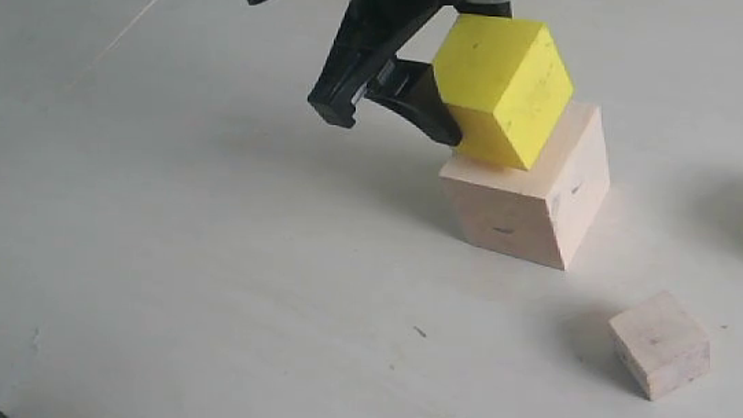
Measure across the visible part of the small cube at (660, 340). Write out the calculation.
Real size ≈ 5.4 cm
Edge pixels: (641, 303), (684, 386)
Apparent size = √((684 − 641)² + (386 − 303)²) = 93 px
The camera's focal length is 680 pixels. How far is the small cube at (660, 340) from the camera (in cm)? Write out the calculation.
Depth = focal length × real size ÷ apparent size = 680 × 5.4 ÷ 93 = 39.5 cm
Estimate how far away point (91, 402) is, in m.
0.561
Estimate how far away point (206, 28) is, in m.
0.832
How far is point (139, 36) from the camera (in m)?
0.877
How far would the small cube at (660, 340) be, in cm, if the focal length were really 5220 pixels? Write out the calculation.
Depth = focal length × real size ÷ apparent size = 5220 × 5.4 ÷ 93 = 303.1 cm
